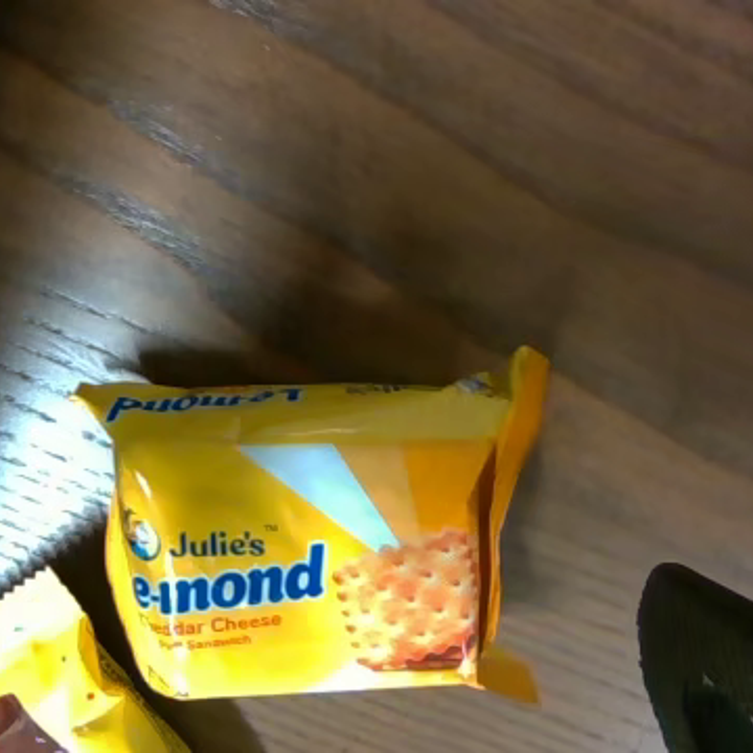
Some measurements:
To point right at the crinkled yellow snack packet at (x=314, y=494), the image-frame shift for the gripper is up.
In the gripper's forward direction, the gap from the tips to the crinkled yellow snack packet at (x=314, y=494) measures 1.4 cm.
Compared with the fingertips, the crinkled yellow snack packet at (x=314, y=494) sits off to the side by 0.2 cm right.
